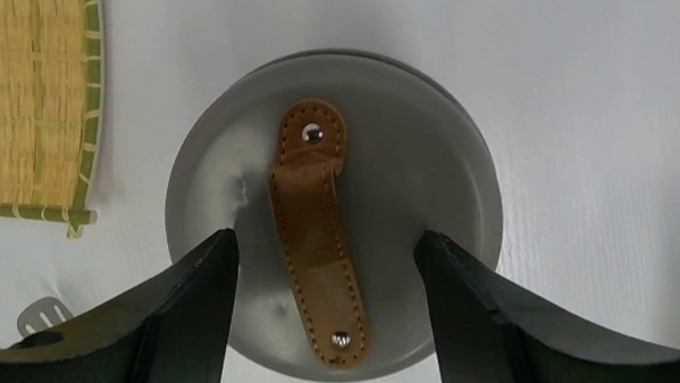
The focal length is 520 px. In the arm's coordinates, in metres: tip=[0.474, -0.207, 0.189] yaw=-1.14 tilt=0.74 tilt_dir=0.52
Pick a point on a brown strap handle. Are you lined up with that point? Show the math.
Brown strap handle: pixel (310, 145)
Going straight down, the gripper lands at: (334, 244)
Gap right in the image ≈ -0.008 m
Gap up in the image ≈ 0.029 m
Image right, in the arm's axes = (cos(yaw), sin(yaw)) = (cos(-1.14), sin(-1.14)) = (0.418, -0.909)
Image up, in the arm's axes = (-sin(yaw), cos(yaw)) = (0.909, 0.418)
Move = gap right × image right + gap up × image up = -0.008 × (0.418, -0.909) + 0.029 × (0.909, 0.418) = (0.023, 0.019) m
Target = tip + move = (0.474, -0.207) + (0.023, 0.019) = (0.497, -0.188) m
Distance to move = √(0.023² + 0.019²) = 0.030 m
Lined up (within 0.02 m)? 0.030 ≥ 0.02, so no
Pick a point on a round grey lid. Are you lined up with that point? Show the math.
Round grey lid: pixel (420, 171)
Going straight down, the gripper lands at: (334, 244)
Gap right in the image ≈ 0.024 m
Gap up in the image ≈ 0.021 m
Image right, in the arm's axes = (cos(yaw), sin(yaw)) = (cos(-1.14), sin(-1.14)) = (0.418, -0.909)
Image up, in the arm's axes = (-sin(yaw), cos(yaw)) = (0.909, 0.418)
Move = gap right × image right + gap up × image up = 0.024 × (0.418, -0.909) + 0.021 × (0.909, 0.418) = (0.029, -0.013) m
Target = tip + move = (0.474, -0.207) + (0.029, -0.013) = (0.503, -0.220) m
Distance to move = √(0.029² + (-0.013)²) = 0.032 m
Lined up (within 0.02 m)? 0.032 ≥ 0.02, so no
